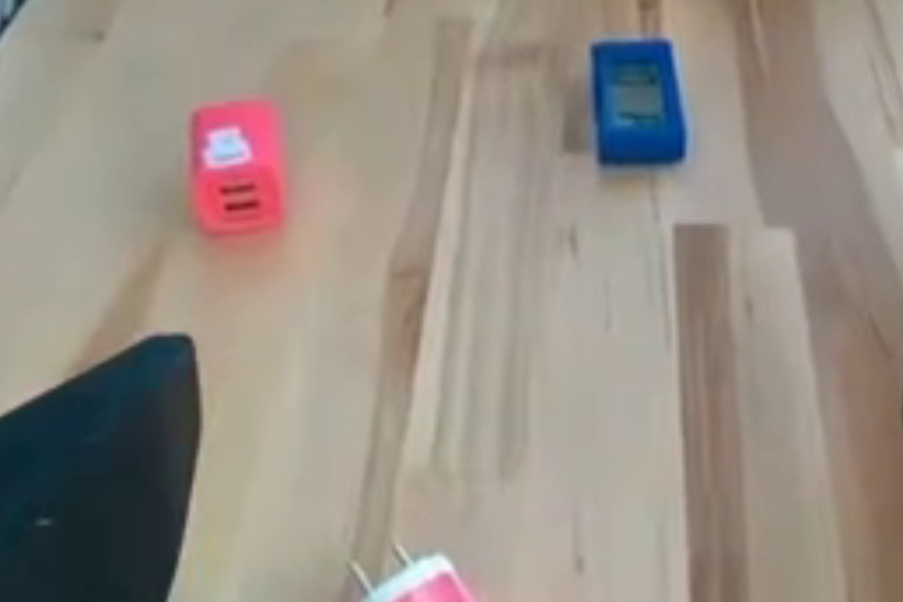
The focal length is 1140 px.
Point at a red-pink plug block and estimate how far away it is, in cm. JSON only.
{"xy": [232, 127], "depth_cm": 43.8}
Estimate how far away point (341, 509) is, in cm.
34.9
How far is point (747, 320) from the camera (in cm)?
39.8
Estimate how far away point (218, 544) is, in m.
0.34
